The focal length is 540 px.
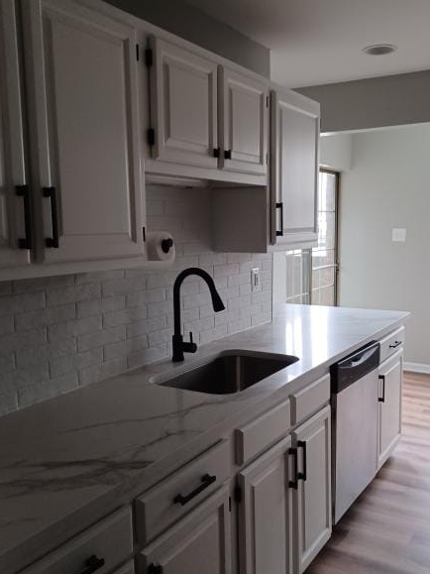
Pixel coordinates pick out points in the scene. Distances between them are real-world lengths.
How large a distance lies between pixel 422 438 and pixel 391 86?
242cm

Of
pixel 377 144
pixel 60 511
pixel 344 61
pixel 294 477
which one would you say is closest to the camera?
pixel 60 511

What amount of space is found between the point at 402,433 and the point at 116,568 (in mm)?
3015

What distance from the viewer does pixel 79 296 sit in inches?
76.8

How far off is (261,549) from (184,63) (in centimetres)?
172

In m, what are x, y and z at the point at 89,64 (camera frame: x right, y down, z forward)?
(-0.35, -0.63, 1.56)

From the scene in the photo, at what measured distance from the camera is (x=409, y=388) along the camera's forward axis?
480 cm

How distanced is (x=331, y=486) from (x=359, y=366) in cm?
57

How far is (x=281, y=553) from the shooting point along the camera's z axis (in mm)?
2008

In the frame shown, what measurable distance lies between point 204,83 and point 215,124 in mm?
155

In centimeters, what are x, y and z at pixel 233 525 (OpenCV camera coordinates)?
(6, 77, 173)

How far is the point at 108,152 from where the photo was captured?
1.63 metres

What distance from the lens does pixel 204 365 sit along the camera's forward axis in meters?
2.38

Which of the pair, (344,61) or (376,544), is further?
(344,61)

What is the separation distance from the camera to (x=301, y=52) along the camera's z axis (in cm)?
314

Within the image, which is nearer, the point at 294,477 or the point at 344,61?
the point at 294,477

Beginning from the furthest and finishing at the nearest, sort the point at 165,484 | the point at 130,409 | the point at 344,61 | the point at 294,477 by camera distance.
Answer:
the point at 344,61 > the point at 294,477 > the point at 130,409 > the point at 165,484

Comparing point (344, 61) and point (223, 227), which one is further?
point (344, 61)

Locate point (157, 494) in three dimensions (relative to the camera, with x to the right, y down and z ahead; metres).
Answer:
(-0.15, 0.52, 1.37)

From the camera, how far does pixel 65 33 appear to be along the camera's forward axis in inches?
58.7

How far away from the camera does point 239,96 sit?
7.45ft

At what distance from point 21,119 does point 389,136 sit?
4568mm

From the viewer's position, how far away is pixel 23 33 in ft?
4.51
